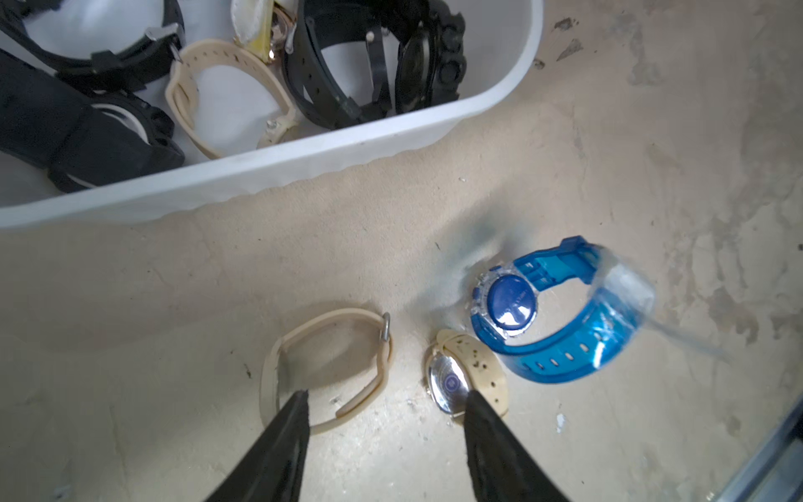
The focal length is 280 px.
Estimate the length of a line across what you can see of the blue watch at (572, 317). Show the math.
Real span ≈ 6.8 cm
Edge pixels: (514, 260), (613, 358)
Span in pixels = √((613 - 514)² + (358 - 260)²) = 139 px
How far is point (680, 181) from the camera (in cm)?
20.0
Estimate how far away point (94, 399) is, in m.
0.135
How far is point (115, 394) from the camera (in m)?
0.137
